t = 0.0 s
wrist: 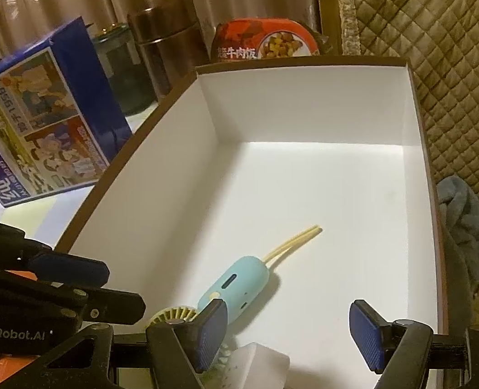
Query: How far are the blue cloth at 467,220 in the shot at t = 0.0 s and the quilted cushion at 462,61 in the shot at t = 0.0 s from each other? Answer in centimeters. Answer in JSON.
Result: {"estimate_cm": 28}
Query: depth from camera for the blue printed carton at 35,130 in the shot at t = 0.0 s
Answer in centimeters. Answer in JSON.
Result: {"estimate_cm": 41}
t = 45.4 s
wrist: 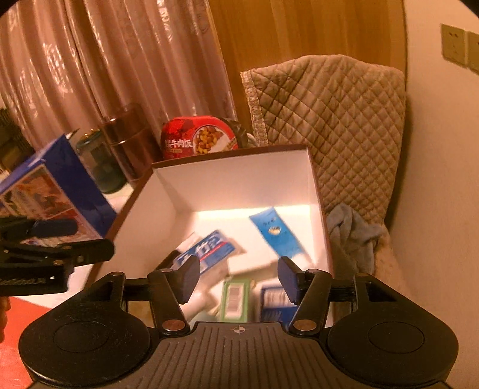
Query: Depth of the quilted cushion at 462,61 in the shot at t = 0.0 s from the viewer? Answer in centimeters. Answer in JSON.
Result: {"estimate_cm": 45}
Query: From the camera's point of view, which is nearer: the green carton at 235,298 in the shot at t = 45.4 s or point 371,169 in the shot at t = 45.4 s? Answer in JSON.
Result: {"estimate": "green carton at 235,298 in the shot at t = 45.4 s"}
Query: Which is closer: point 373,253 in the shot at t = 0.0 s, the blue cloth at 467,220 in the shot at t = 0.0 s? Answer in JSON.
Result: {"estimate": "point 373,253 in the shot at t = 0.0 s"}
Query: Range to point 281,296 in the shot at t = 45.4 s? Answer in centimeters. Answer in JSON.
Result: {"estimate_cm": 20}
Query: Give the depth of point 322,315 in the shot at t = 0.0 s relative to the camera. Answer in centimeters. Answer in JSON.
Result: {"estimate_cm": 26}
